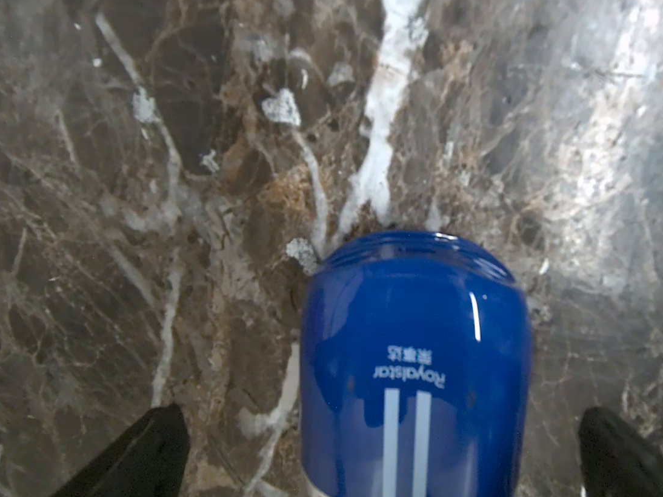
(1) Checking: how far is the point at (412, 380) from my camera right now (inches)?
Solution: 3.4 in
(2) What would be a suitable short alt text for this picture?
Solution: Blue Royalstar object on brown marble
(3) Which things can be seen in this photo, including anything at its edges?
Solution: A glossy blue Royalstar item, a brown marble-patterned surface with white veins, and two dark gripper fingers at the lower edges.
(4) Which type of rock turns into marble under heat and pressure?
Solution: Limestone
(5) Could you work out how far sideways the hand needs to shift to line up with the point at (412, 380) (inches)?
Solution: Right: 0.3 in
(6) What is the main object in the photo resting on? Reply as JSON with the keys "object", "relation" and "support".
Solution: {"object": "glossy blue Royalstar item", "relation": "on", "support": "brown marble-patterned surface"}
